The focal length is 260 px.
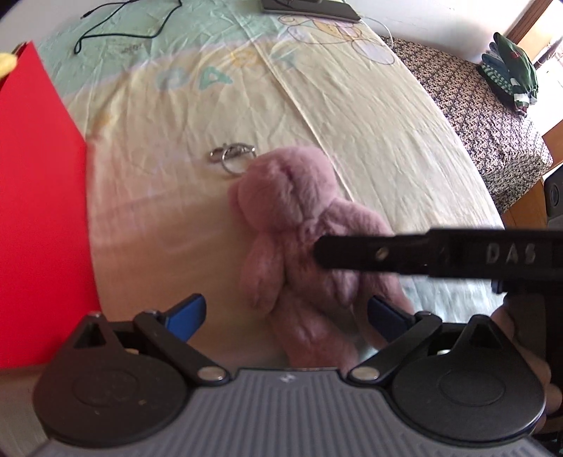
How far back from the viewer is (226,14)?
28.0cm

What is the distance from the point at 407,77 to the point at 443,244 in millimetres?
324

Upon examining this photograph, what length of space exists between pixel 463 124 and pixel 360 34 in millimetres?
360

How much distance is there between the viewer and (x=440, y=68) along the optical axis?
22.31 inches

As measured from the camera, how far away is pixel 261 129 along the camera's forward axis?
0.706 ft

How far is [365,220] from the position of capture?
148 mm

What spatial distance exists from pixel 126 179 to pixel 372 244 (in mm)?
189

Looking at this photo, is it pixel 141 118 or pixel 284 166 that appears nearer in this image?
pixel 284 166

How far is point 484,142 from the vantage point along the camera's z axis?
19.11 inches

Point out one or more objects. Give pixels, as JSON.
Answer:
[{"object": "keyring", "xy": [229, 154]}]

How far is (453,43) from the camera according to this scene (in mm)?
629

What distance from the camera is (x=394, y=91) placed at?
27.0cm

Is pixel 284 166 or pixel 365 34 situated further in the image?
pixel 365 34

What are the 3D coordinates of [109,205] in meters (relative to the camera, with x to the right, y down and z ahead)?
(-0.143, -0.022, 0.171)

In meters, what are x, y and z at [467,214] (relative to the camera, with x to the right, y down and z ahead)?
(0.187, -0.019, 0.229)

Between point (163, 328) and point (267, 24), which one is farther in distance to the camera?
point (267, 24)

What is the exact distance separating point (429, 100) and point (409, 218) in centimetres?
19.6

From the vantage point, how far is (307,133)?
22.2 cm
